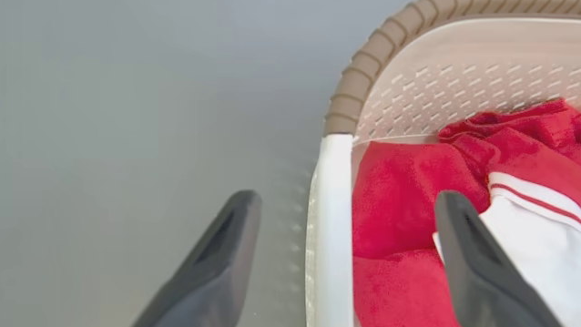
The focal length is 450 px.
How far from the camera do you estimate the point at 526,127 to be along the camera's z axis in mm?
209

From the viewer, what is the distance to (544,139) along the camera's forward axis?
8.07 inches

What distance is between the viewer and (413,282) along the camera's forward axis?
202 mm

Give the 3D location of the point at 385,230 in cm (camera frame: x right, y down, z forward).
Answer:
(4.7, 3.3, 21.5)

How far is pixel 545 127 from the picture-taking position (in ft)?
0.665

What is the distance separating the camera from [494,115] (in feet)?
0.708

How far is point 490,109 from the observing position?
215 mm

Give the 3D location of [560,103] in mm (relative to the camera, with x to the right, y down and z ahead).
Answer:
(132, -30, 207)

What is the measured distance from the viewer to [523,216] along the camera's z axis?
0.618 feet

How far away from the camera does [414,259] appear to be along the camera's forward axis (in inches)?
8.01

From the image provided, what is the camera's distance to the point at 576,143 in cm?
21.3

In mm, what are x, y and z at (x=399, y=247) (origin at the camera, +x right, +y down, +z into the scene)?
(53, 41, 213)
